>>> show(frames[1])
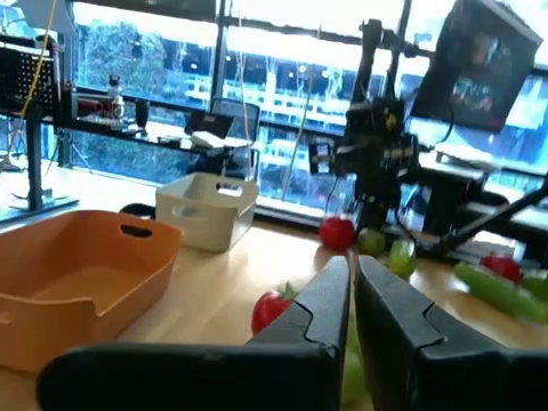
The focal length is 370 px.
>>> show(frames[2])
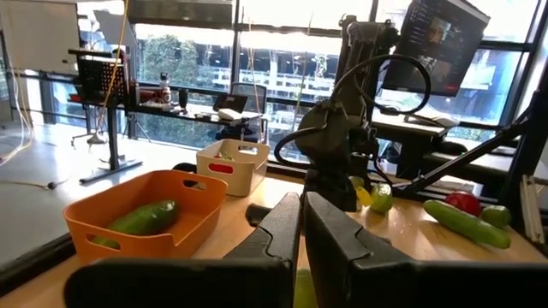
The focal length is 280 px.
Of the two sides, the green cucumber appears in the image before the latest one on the right.
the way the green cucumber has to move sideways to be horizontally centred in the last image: left.
